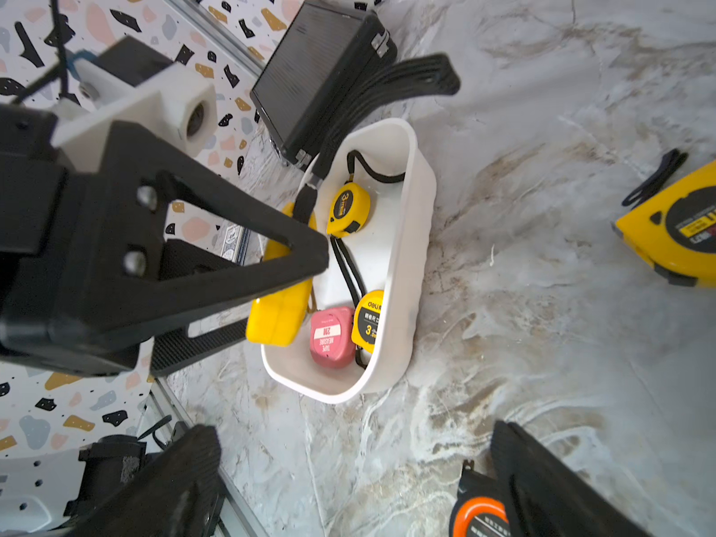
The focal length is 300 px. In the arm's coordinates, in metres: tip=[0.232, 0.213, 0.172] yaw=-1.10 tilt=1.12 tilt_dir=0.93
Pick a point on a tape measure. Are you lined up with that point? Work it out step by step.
Tape measure: pixel (710, 232)
Where the gripper would land, going straight down: (518, 437)
Offset right in the image ≈ 0.117 m
Offset up in the image ≈ 0.086 m
Image right, in the arm's axes = (cos(yaw), sin(yaw)) = (cos(-1.10), sin(-1.10)) = (0.454, -0.891)
Image up, in the arm's axes = (-sin(yaw), cos(yaw)) = (0.891, 0.454)
Move = offset right · image right + offset up · image up = 0.117 · (0.454, -0.891) + 0.086 · (0.891, 0.454) = (0.130, -0.065) m
New position = tip + move = (0.232, 0.213) + (0.130, -0.065) = (0.362, 0.148) m
Distance to move = √(0.130² + (-0.065)²) = 0.145 m
Lined up (within 0.02 m)? 0.145 ≥ 0.02, so no
